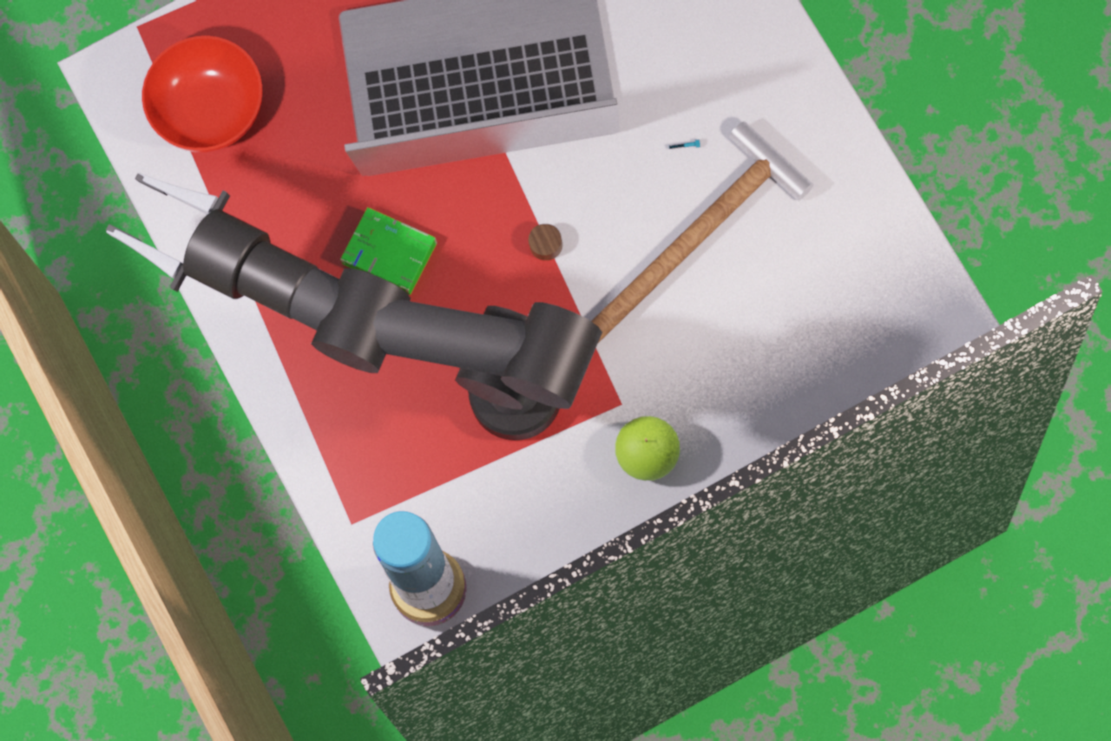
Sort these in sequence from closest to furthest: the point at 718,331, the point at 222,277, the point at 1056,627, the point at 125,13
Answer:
the point at 222,277 → the point at 718,331 → the point at 1056,627 → the point at 125,13

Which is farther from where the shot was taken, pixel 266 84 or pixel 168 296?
pixel 168 296

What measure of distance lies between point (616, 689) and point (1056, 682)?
728mm

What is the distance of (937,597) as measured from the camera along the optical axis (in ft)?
13.22

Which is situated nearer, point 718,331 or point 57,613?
point 718,331

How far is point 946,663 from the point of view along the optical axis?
400.6cm

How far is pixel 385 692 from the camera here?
2901mm

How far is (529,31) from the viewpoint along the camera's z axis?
350.2 centimetres

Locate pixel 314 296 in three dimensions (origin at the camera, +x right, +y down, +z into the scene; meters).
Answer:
(-0.257, -0.079, 3.177)

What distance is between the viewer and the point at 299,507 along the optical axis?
133.31 inches

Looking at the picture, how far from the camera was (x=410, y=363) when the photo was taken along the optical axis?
3420 mm

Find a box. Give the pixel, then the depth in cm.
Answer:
(389, 250), 343.4 cm

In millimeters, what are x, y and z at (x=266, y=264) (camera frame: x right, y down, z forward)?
(-310, -114, 3192)

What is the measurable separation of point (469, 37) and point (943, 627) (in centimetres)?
109.4

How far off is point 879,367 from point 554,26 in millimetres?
558

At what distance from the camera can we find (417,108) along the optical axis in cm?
348.7

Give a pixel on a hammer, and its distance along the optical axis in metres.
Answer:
(708, 221), 3.414 metres

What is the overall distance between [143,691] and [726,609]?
981mm

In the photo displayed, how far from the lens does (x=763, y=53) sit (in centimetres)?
349.0
